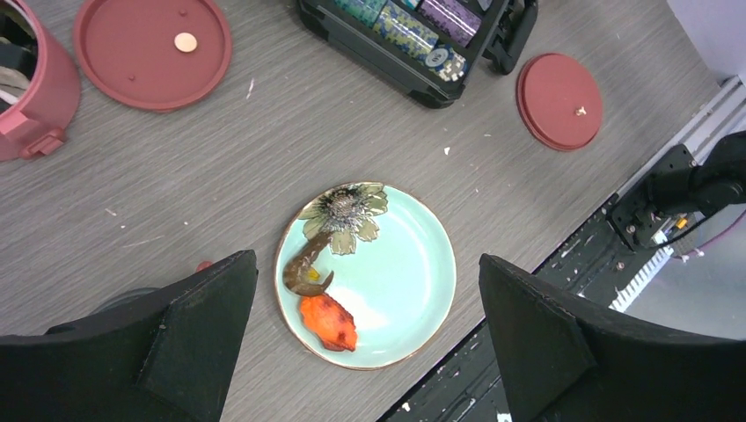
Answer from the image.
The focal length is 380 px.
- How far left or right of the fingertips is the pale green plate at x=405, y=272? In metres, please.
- Right 0.039 metres.
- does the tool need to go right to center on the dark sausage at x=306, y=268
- Nope.
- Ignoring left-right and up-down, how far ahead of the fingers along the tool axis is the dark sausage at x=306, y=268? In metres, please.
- 0.122 metres.
